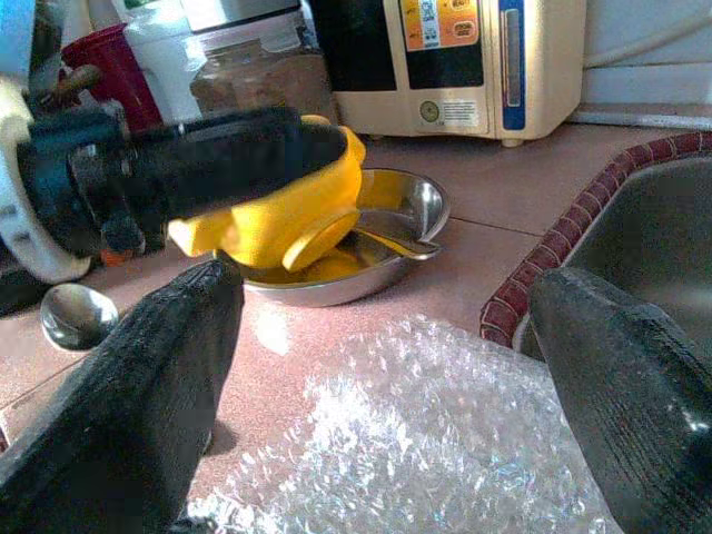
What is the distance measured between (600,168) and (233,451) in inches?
12.84

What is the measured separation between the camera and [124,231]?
15.9 cm

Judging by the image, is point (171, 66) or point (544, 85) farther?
point (171, 66)

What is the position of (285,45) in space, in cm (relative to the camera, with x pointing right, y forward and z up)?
(-6.1, 40.1, 19.3)

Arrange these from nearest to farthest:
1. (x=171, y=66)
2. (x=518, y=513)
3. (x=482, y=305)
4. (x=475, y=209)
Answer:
(x=518, y=513), (x=482, y=305), (x=475, y=209), (x=171, y=66)

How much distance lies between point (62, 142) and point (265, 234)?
0.109 m

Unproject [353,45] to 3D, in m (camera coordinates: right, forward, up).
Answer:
(0.000, 0.420, 0.203)

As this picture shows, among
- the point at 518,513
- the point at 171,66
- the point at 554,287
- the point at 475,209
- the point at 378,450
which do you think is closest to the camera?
the point at 554,287

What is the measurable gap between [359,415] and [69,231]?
0.397 feet

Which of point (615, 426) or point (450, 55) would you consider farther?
point (450, 55)

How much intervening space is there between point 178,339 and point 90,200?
10.9 centimetres

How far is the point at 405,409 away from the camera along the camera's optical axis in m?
0.155

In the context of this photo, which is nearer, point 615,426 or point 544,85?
point 615,426

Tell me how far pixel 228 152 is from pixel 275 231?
0.087m

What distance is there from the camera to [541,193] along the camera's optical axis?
329 mm

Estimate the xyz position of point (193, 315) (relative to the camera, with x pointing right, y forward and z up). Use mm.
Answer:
(-27, 75, -9)

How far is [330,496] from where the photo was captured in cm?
14.6

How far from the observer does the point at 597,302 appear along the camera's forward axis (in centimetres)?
7.7

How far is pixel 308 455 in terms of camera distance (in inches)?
6.45

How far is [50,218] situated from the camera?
0.152 metres

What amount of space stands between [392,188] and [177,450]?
0.294 m

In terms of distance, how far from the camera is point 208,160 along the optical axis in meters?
0.162

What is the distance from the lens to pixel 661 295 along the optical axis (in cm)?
38.6
